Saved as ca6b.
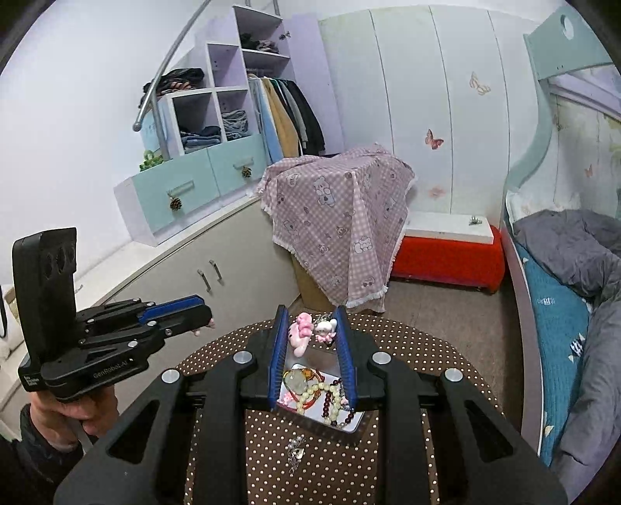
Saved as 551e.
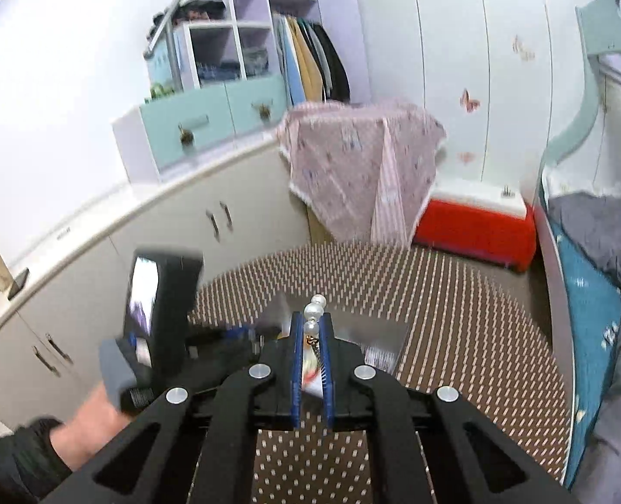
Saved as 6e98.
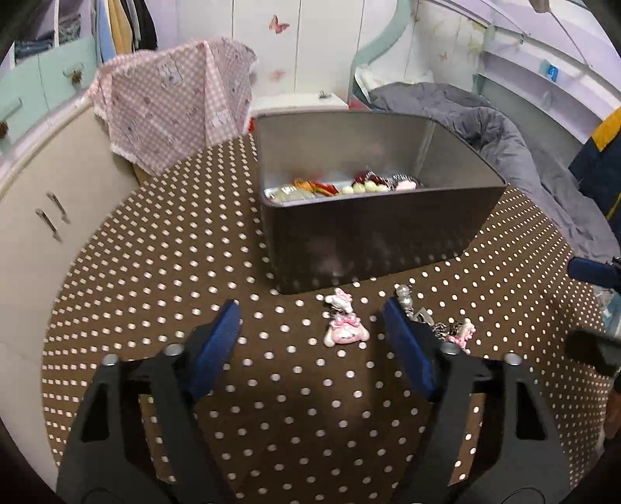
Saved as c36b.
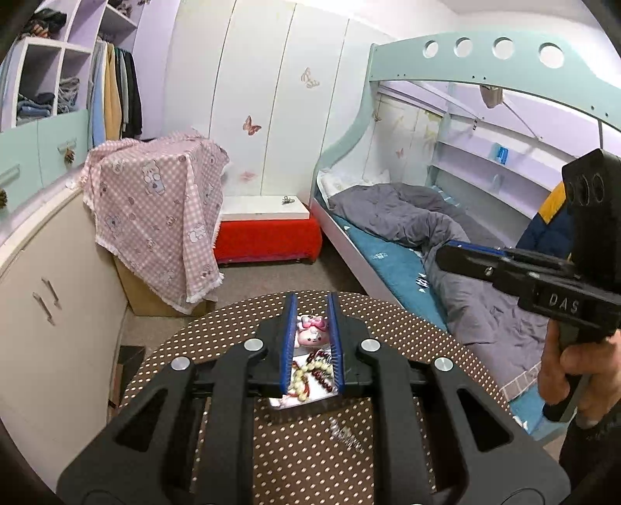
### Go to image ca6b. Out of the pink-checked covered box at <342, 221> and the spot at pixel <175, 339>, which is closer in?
The spot at pixel <175, 339>

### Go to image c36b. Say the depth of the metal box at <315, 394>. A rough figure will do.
258 millimetres

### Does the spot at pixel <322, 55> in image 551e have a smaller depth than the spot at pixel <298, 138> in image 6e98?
Nope

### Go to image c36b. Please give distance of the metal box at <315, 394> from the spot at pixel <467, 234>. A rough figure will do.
1274 millimetres

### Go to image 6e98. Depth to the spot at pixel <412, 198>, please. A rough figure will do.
94 millimetres

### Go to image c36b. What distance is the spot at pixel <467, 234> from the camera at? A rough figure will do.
1156 millimetres

